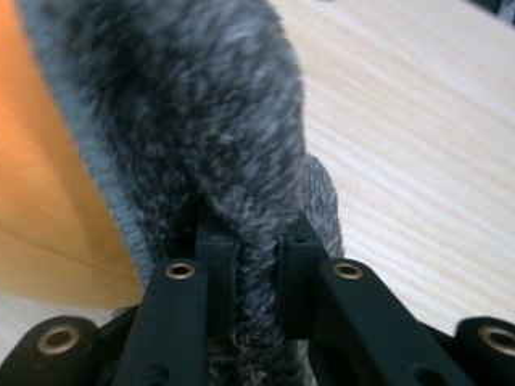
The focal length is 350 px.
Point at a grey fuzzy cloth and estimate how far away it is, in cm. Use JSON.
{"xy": [173, 73], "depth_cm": 7.6}
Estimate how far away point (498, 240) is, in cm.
21.7
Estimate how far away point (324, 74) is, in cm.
24.5
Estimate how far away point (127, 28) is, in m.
0.076
